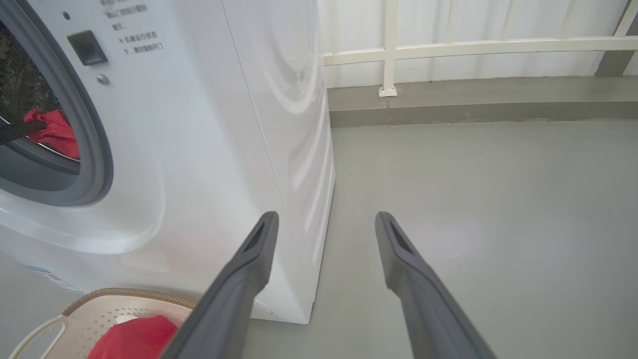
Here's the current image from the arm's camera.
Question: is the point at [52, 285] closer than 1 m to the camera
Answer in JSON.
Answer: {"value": true}

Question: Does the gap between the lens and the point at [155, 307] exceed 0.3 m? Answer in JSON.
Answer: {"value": true}

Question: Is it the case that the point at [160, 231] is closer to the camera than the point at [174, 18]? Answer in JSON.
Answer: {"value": false}

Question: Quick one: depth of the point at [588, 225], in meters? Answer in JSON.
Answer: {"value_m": 0.56}

